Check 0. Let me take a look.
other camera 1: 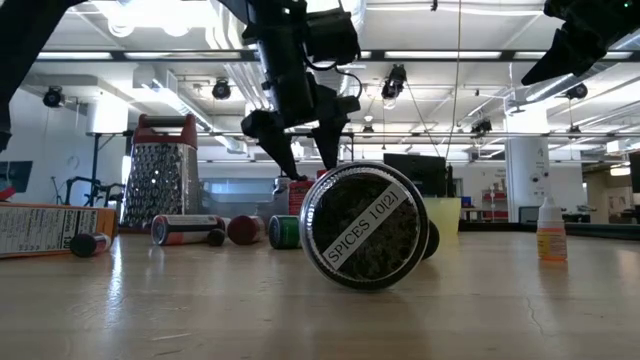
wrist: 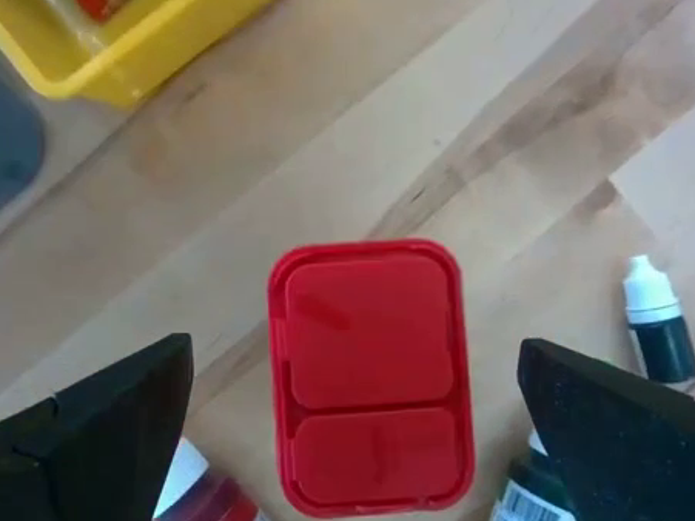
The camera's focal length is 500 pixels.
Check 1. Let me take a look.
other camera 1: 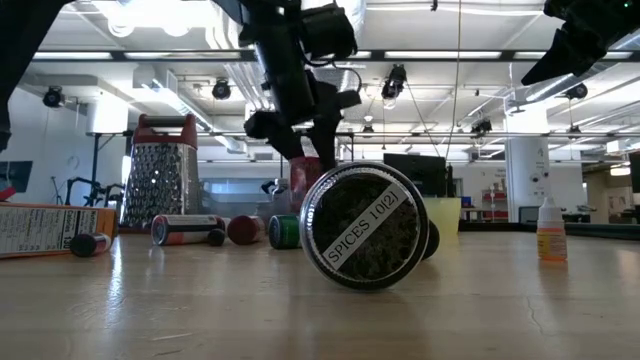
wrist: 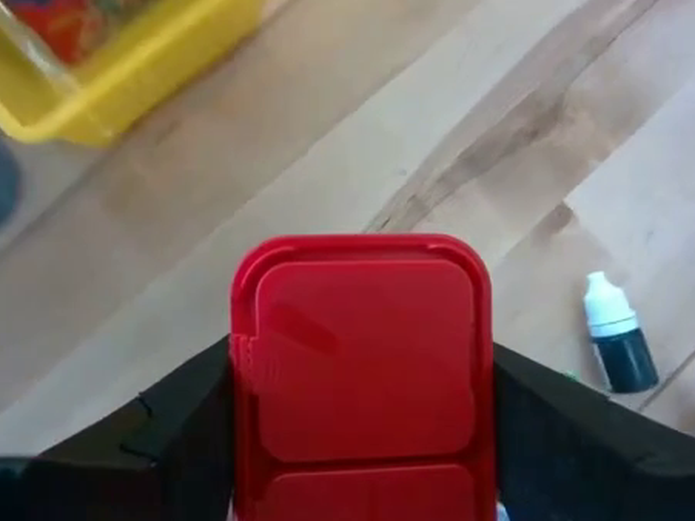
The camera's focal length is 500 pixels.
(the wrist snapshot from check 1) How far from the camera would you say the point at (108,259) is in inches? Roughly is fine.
8
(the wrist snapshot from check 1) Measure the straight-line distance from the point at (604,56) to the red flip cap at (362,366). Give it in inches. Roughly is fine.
8
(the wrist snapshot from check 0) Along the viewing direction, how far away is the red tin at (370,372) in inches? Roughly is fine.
5
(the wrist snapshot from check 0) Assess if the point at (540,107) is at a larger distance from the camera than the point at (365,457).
yes
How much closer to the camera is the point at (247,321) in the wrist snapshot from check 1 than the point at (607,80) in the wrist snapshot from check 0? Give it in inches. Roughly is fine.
5
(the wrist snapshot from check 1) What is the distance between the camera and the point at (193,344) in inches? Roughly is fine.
8
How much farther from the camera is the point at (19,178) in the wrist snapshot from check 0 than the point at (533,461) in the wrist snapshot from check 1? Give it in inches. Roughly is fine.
4
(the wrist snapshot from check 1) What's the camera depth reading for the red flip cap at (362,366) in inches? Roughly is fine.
3
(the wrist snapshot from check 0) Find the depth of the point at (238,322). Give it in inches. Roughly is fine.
8
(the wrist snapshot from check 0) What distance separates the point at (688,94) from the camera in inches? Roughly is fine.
8
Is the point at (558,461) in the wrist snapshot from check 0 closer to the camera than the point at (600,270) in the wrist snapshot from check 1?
yes
